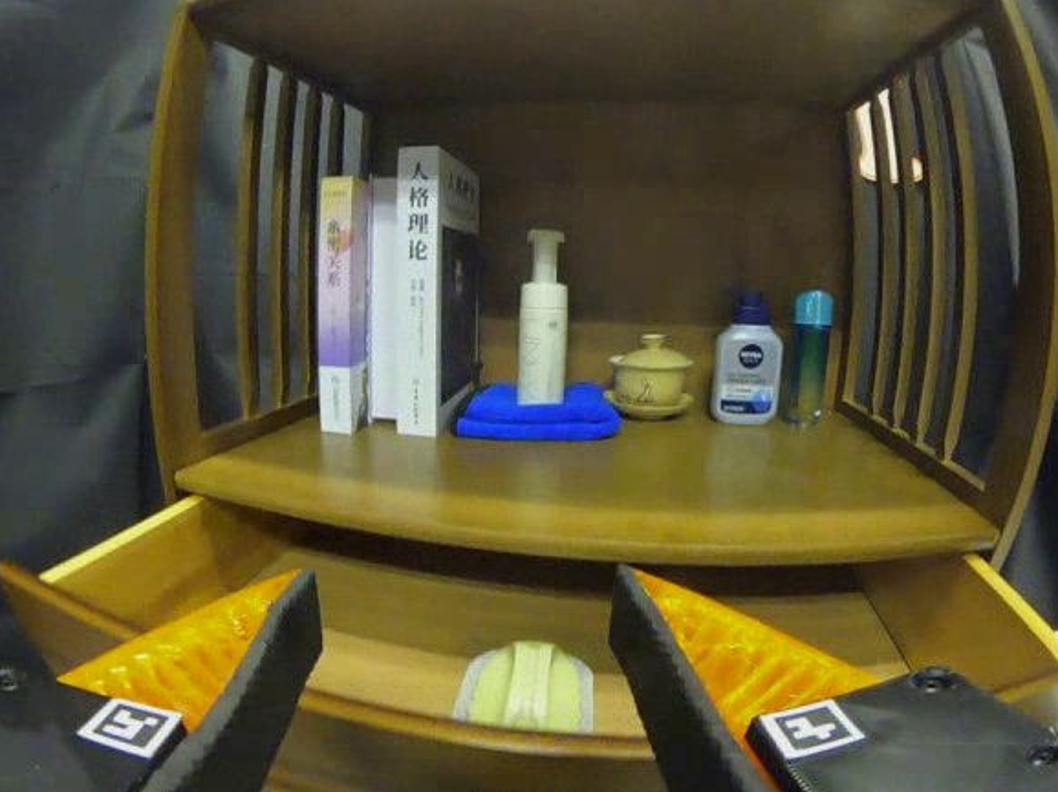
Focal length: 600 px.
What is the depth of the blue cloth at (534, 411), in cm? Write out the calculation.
Actual size ≈ 12.9 cm
Edges: (462, 411), (617, 411)
Size in pixels = 617 - 462 = 155 px
Depth = focal length × actual size / size in pixels = 600 × 12.9 / 155 = 49.9 cm
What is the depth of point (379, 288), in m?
0.502
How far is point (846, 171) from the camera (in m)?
0.540
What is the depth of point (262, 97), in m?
0.428
